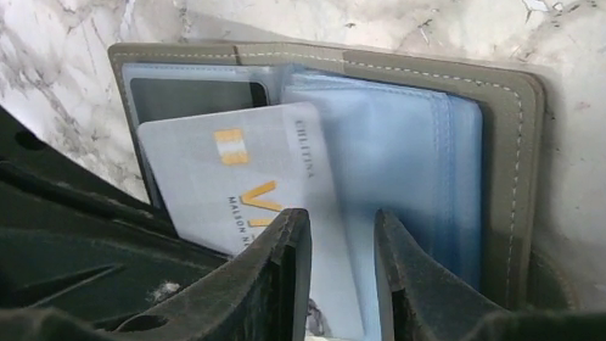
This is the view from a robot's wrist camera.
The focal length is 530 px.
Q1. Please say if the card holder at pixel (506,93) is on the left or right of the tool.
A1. right

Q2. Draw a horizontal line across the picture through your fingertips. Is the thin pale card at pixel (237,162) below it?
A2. No

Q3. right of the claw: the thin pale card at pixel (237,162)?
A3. No

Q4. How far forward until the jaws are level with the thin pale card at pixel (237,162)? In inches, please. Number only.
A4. 0.7

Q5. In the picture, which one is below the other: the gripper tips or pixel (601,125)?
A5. The gripper tips

